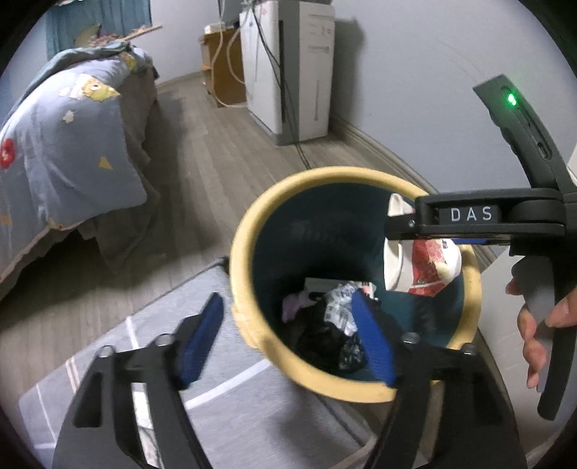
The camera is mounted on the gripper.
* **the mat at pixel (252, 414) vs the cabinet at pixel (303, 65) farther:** The cabinet.
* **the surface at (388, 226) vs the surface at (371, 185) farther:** The surface at (371, 185).
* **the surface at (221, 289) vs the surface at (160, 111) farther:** The surface at (160, 111).
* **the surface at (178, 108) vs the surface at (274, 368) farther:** The surface at (178, 108).
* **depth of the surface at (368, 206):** 29.3 cm.
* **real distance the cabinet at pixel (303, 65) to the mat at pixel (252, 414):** 84.6 cm.
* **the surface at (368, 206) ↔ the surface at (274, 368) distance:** 23.6 cm.
